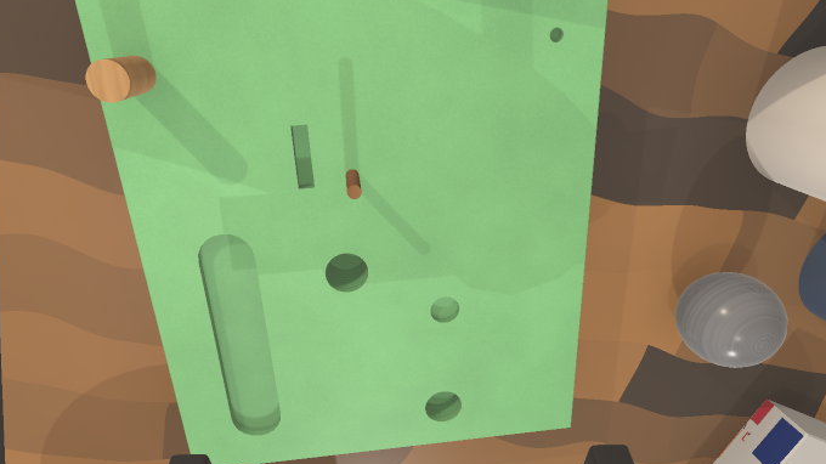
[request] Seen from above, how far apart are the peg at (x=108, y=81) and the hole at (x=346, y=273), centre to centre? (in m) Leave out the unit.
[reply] 0.095
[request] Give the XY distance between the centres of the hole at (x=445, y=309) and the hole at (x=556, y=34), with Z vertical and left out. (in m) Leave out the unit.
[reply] 0.105
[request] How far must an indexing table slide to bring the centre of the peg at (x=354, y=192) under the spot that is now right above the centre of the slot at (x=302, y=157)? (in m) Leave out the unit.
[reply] 0.018
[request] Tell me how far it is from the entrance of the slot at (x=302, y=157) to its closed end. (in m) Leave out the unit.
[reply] 0.005
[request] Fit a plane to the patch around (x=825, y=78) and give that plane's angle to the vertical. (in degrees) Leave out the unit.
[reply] 1
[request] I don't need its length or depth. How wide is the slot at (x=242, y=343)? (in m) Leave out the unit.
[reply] 0.020
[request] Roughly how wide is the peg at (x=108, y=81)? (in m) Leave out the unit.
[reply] 0.011
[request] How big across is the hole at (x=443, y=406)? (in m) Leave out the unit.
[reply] 0.016
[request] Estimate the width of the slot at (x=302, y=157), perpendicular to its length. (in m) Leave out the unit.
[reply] 0.006
